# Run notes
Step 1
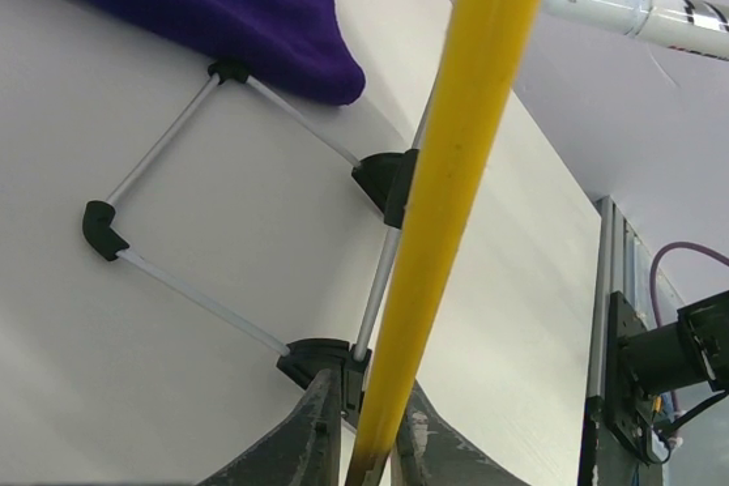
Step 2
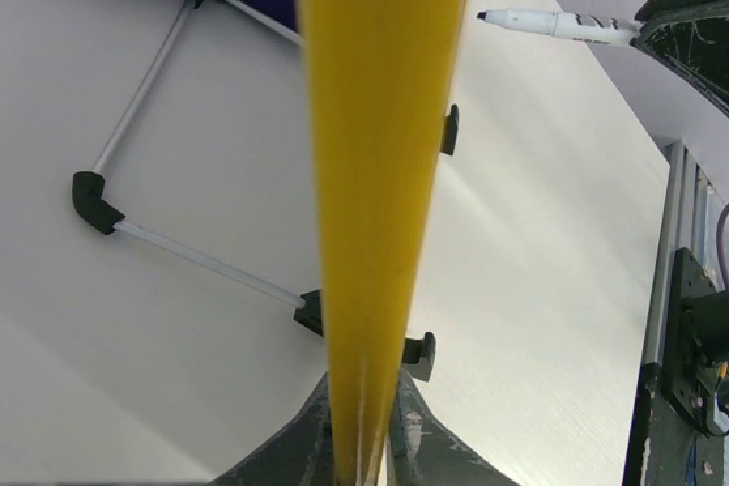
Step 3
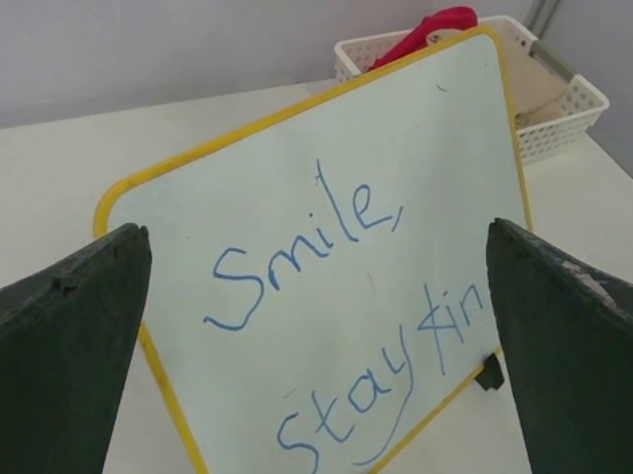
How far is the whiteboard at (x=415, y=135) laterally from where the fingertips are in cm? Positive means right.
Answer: +7.0
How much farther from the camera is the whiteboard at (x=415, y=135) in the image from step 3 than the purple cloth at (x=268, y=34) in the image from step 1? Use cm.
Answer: 9.2
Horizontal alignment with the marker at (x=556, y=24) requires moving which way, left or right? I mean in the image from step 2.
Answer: right
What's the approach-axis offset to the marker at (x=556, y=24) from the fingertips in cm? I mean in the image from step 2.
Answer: 15.8
